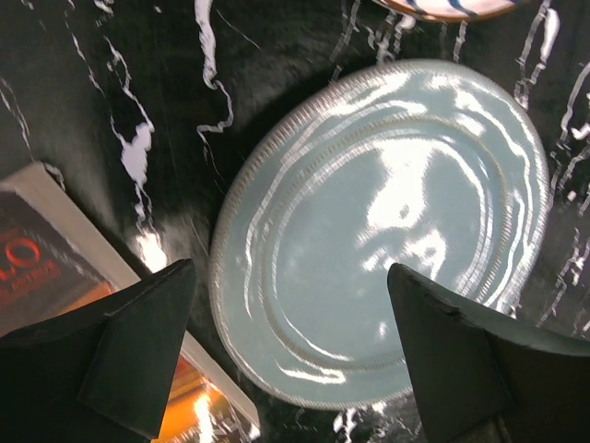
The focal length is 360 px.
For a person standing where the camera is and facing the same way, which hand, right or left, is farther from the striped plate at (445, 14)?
left

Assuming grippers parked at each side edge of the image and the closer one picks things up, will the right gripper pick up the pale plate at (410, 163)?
yes

